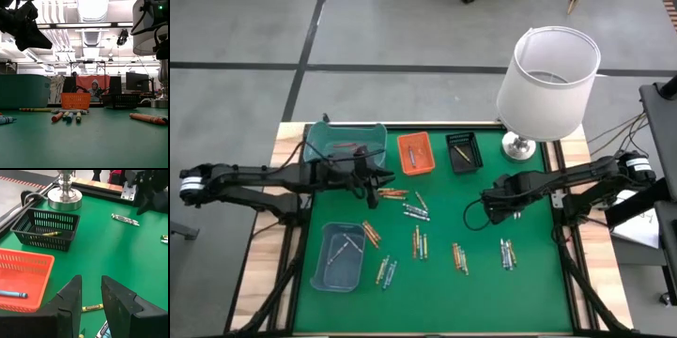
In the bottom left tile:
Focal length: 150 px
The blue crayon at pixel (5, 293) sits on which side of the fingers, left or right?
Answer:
Easy: left.
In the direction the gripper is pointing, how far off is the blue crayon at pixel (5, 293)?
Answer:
Estimated 0.154m.
